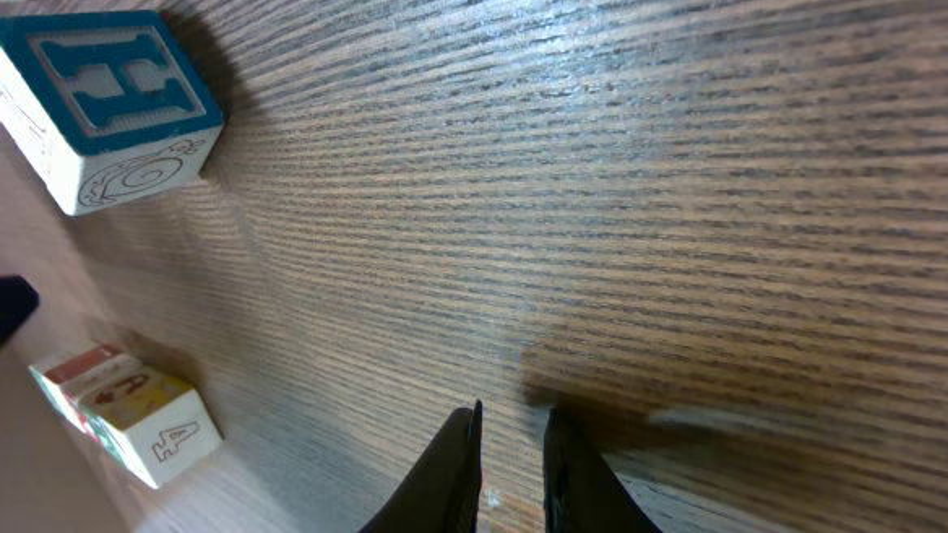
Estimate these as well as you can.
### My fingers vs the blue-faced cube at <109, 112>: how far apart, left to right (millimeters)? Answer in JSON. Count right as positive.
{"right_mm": -80}

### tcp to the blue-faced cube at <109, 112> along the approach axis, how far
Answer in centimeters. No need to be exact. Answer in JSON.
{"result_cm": 3}

